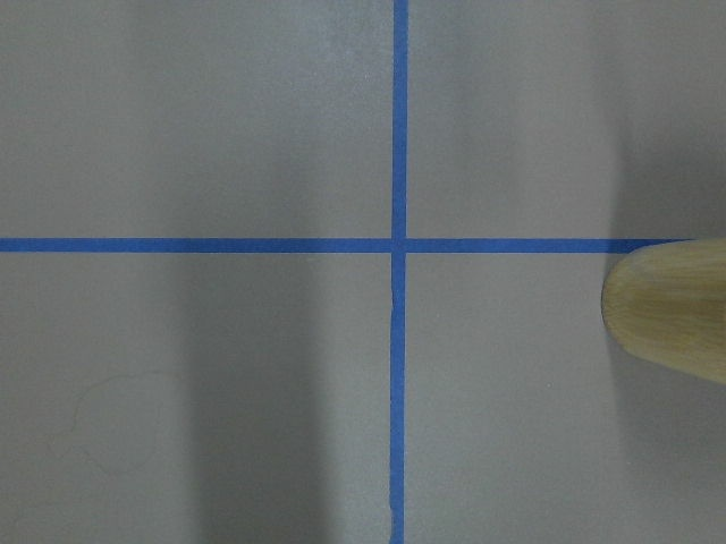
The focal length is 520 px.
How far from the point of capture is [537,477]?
1.197 ft

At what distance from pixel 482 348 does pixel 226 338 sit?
18.0 cm

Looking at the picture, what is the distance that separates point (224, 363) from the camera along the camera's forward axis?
371 millimetres

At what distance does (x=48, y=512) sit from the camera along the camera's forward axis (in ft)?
1.232

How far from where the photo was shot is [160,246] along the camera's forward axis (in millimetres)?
372

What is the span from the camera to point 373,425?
36.8cm

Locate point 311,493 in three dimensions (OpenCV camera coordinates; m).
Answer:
(-0.037, 0.157, 0.369)

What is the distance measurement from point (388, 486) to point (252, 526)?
0.101 meters

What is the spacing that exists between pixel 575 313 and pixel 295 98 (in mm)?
246

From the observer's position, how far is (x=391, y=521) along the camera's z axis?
368 mm

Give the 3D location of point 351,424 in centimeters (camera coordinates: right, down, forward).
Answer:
(-0.9, 10.8, 36.8)

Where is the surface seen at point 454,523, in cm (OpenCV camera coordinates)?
(6.3, 17.7, 36.7)

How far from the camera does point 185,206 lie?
0.371m

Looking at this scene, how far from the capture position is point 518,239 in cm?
36.4

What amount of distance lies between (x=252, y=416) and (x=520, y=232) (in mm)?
228

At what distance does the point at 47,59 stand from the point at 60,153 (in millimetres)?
68

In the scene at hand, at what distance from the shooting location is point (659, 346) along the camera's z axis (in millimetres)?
299

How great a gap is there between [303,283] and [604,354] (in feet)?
0.703
